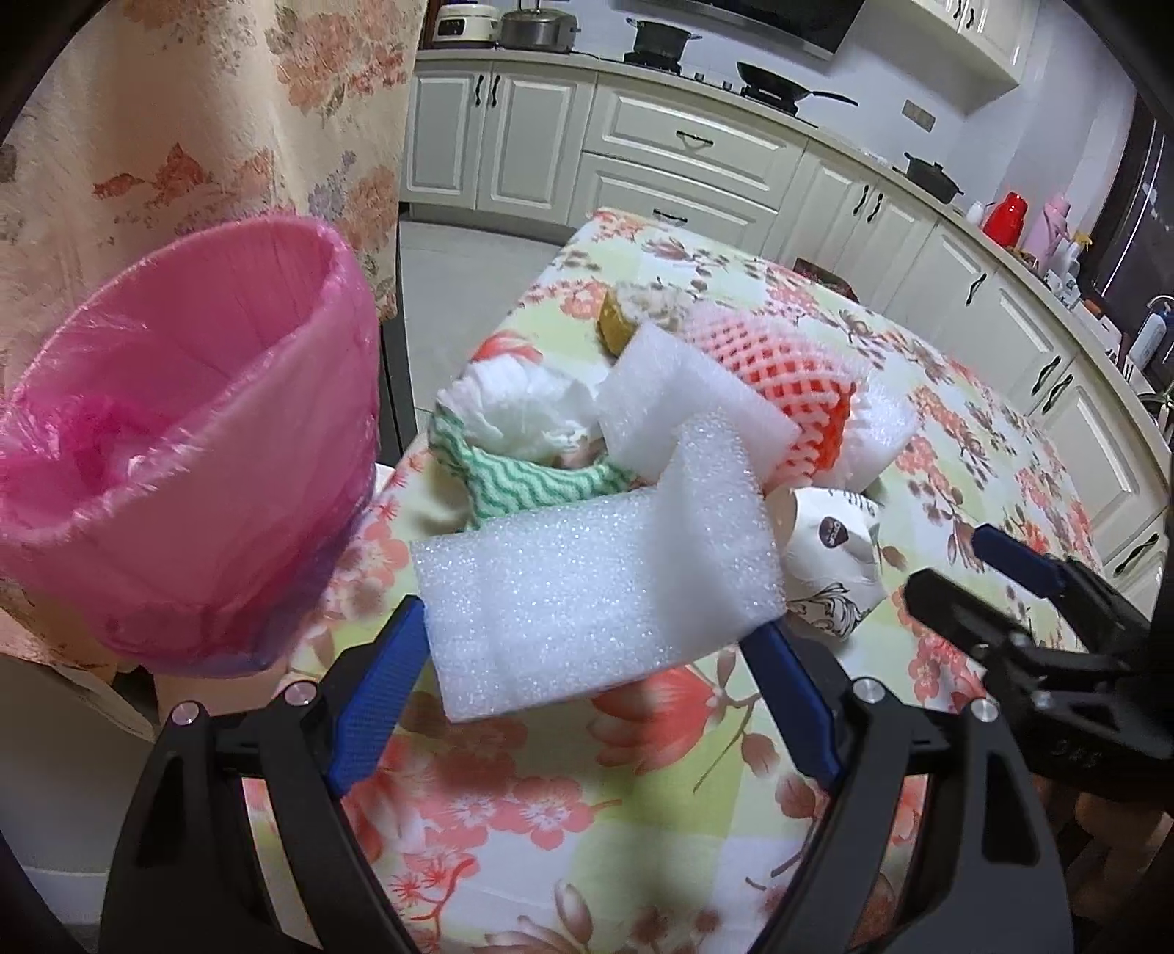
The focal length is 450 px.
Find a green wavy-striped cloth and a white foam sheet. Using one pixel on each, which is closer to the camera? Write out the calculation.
Green wavy-striped cloth: pixel (503, 485), depth ≈ 16.2 cm
White foam sheet: pixel (552, 604), depth ≈ 11.4 cm
Compare the depths: 11.4 < 16.2
Closer to the camera: white foam sheet
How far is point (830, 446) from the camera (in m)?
0.18
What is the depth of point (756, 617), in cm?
9.8
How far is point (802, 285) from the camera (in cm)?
43.0
